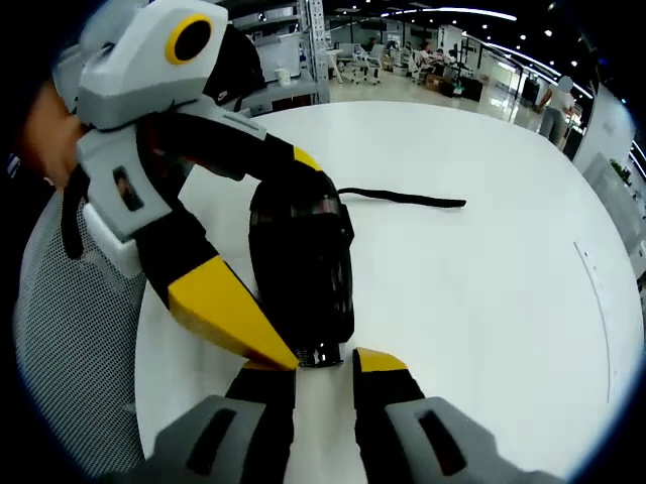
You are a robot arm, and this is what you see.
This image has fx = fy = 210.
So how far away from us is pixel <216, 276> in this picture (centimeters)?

6.1

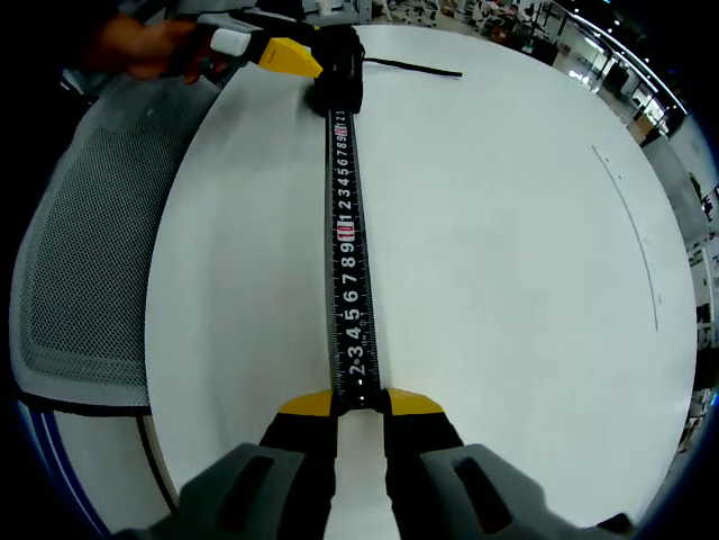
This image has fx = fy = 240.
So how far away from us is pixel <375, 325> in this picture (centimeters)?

13.9

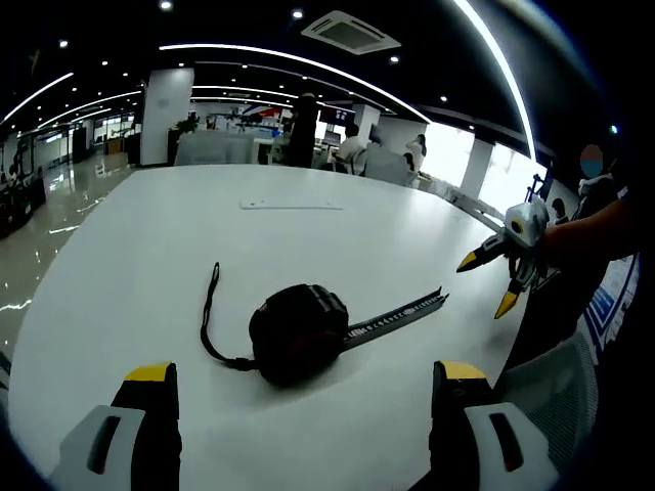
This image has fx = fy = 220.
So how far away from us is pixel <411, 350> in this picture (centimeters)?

23.9

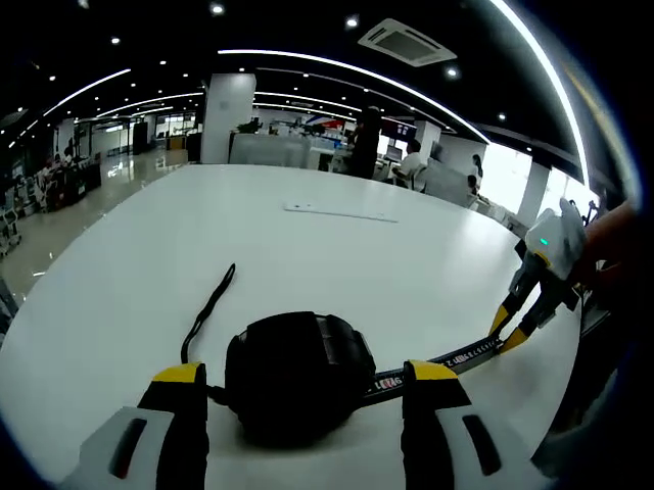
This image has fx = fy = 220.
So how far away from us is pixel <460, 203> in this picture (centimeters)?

138.6

